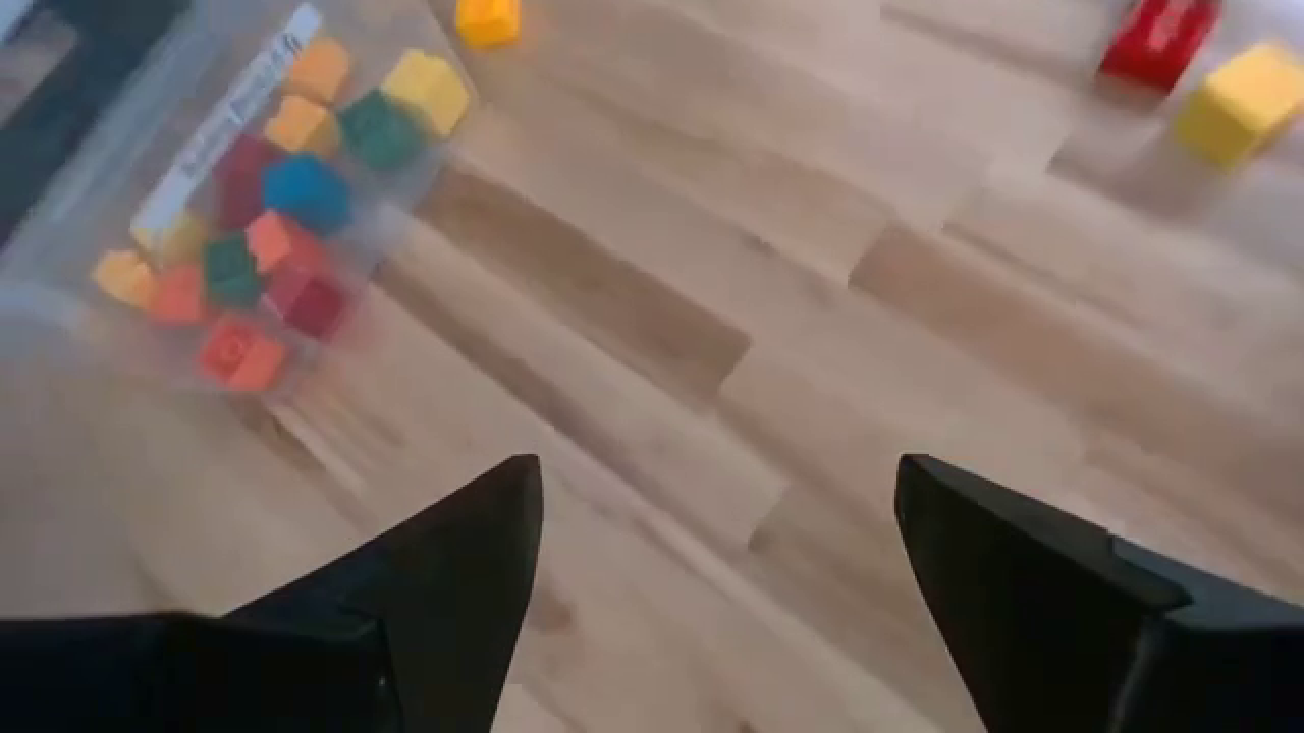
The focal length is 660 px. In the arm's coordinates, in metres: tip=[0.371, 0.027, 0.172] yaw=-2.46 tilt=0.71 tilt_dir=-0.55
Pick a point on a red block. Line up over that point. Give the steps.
Red block: pixel (1166, 29)
Spot straight below the gripper: (808, 536)
Error right in the image ≈ 0.165 m
Error up in the image ≈ 0.206 m
Image right, in the arm's axes = (cos(yaw), sin(yaw)) = (cos(-2.46), sin(-2.46)) = (-0.777, -0.630)
Image up, in the arm's axes = (-sin(yaw), cos(yaw)) = (0.630, -0.777)
Move = error right × image right + error up × image up = 0.165 × (-0.777, -0.630) + 0.206 × (0.630, -0.777) = (0.002, -0.264) m
Target = tip + move = (0.371, 0.027) + (0.002, -0.264) = (0.373, -0.237) m
Distance to move = √(0.002² + (-0.264)²) = 0.264 m
Lined up before the move (within 0.02 m)? 0.264 ≥ 0.02, so no
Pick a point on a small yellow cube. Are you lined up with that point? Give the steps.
Small yellow cube: pixel (422, 84)
Spot straight below the gripper: (808, 536)
Error right in the image ≈ -0.181 m
Error up in the image ≈ 0.232 m
Image right, in the arm's axes = (cos(yaw), sin(yaw)) = (cos(-2.46), sin(-2.46)) = (-0.777, -0.630)
Image up, in the arm's axes = (-sin(yaw), cos(yaw)) = (0.630, -0.777)
Move = error right × image right + error up × image up = -0.181 × (-0.777, -0.630) + 0.232 × (0.630, -0.777) = (0.287, -0.066) m
Target = tip + move = (0.371, 0.027) + (0.287, -0.066) = (0.658, -0.039) m
Distance to move = √(0.287² + (-0.066)²) = 0.294 m
Lined up (within 0.02 m)? 0.294 ≥ 0.02, so no
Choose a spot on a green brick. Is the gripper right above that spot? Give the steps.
Green brick: pixel (382, 133)
Spot straight below the gripper: (808, 536)
Error right in the image ≈ -0.199 m
Error up in the image ≈ 0.201 m
Image right, in the arm's axes = (cos(yaw), sin(yaw)) = (cos(-2.46), sin(-2.46)) = (-0.777, -0.630)
Image up, in the arm's axes = (-sin(yaw), cos(yaw)) = (0.630, -0.777)
Move = error right × image right + error up × image up = -0.199 × (-0.777, -0.630) + 0.201 × (0.630, -0.777) = (0.281, -0.031) m
Target = tip + move = (0.371, 0.027) + (0.281, -0.031) = (0.652, -0.004) m
Distance to move = √(0.281² + (-0.031)²) = 0.283 m
Lined up (within 0.02 m)? 0.283 ≥ 0.02, so no
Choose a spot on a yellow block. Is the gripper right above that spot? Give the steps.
Yellow block: pixel (300, 129)
Spot straight below the gripper: (808, 536)
Error right in the image ≈ -0.213 m
Error up in the image ≈ 0.182 m
Image right, in the arm's axes = (cos(yaw), sin(yaw)) = (cos(-2.46), sin(-2.46)) = (-0.777, -0.630)
Image up, in the arm's axes = (-sin(yaw), cos(yaw)) = (0.630, -0.777)
Move = error right × image right + error up × image up = -0.213 × (-0.777, -0.630) + 0.182 × (0.630, -0.777) = (0.280, -0.007) m
Target = tip + move = (0.371, 0.027) + (0.280, -0.007) = (0.651, 0.020) m
Distance to move = √(0.280² + (-0.007)²) = 0.280 m
Lined up (within 0.02 m)? 0.280 ≥ 0.02, so no
